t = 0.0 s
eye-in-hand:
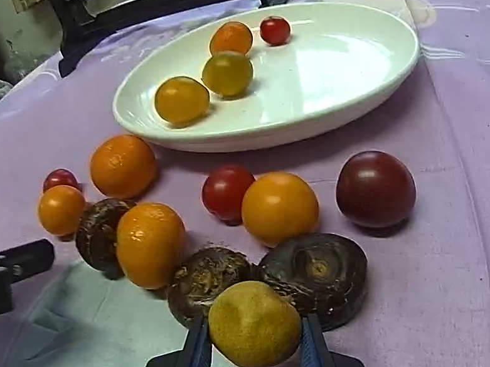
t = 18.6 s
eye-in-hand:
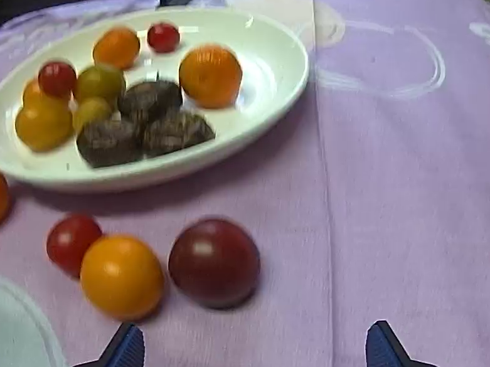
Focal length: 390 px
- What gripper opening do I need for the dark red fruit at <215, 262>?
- 40 mm
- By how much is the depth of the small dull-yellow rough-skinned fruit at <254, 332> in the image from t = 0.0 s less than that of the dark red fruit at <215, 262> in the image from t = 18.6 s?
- 48 mm
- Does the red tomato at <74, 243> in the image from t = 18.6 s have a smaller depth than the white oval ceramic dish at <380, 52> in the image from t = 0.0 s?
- yep
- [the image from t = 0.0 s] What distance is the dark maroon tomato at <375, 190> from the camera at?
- 169 mm
